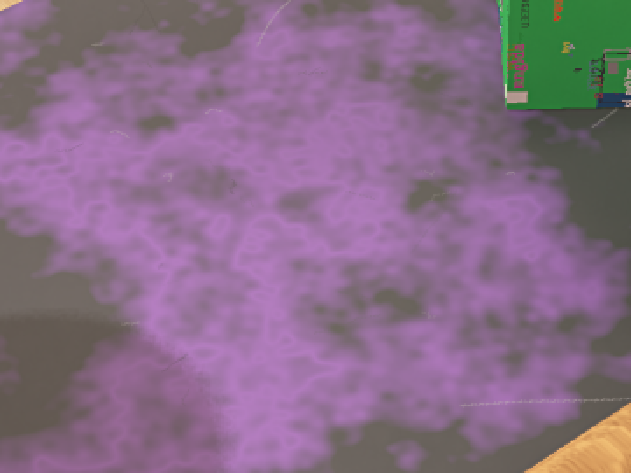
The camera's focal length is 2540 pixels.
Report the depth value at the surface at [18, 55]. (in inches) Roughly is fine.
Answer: 29
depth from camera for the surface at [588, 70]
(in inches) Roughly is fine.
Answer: 28
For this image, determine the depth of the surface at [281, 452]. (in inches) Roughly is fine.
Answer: 25
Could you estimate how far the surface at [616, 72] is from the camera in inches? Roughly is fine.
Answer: 28
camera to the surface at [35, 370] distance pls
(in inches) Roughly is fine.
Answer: 25
